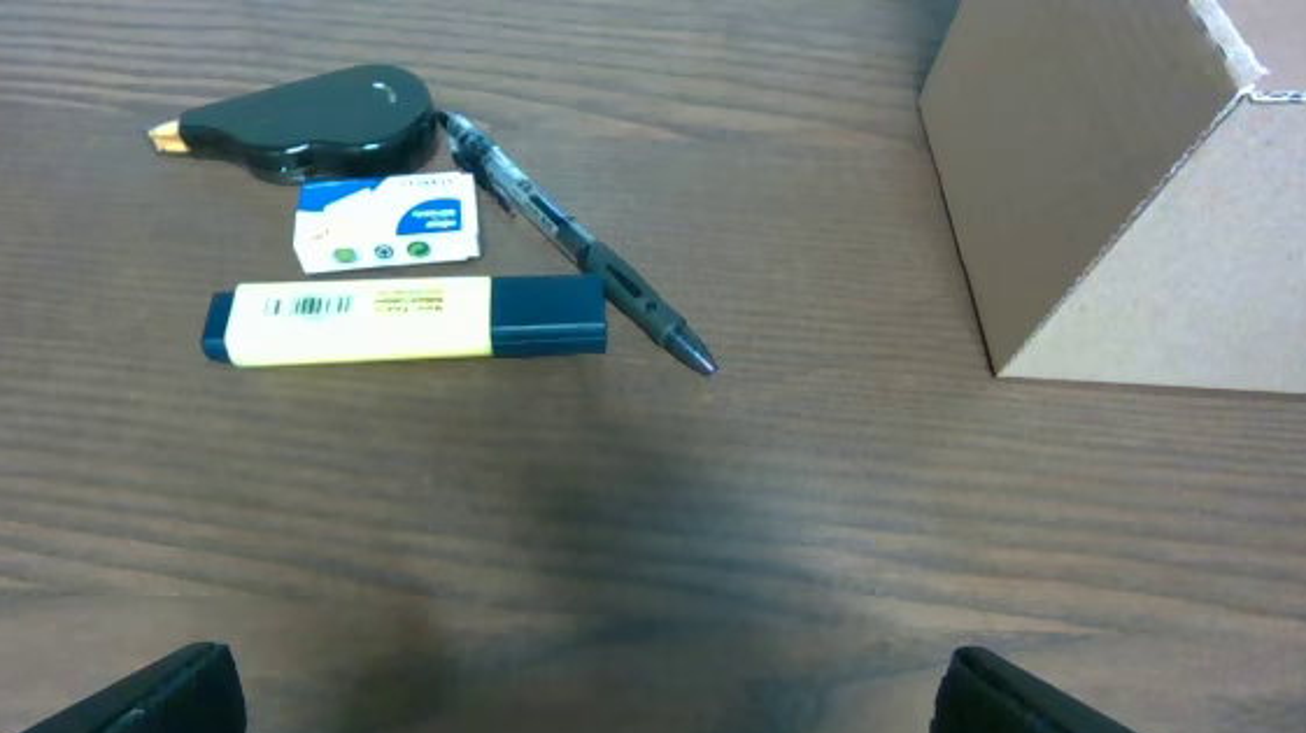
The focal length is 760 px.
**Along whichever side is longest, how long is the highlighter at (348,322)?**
4.5 inches

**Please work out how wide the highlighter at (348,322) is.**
0.9 inches

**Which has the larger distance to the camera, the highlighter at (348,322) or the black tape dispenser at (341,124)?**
The black tape dispenser

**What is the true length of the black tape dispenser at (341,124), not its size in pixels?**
4.0 inches

